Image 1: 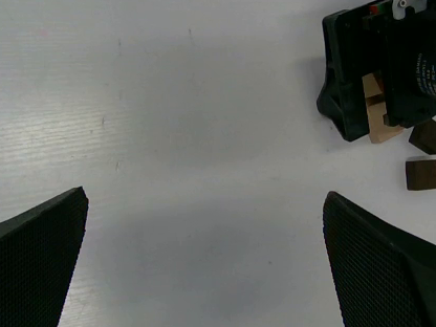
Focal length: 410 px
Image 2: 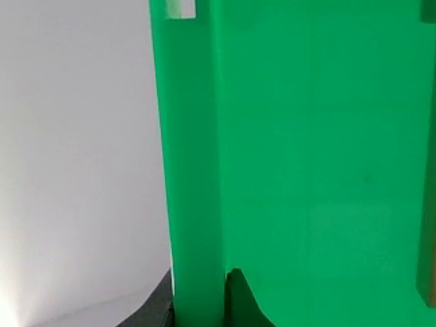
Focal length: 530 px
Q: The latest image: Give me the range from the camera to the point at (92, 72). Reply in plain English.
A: The depth is 0.604 m.
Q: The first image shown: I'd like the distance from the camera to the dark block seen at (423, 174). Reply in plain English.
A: Close to 0.412 m.
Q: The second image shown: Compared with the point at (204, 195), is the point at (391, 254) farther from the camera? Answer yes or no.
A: yes
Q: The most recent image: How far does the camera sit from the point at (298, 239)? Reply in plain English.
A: Maybe 0.187 m.
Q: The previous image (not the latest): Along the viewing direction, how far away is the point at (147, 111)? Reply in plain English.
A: Estimated at 0.360 m.
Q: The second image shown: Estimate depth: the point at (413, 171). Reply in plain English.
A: 0.181 m or so.
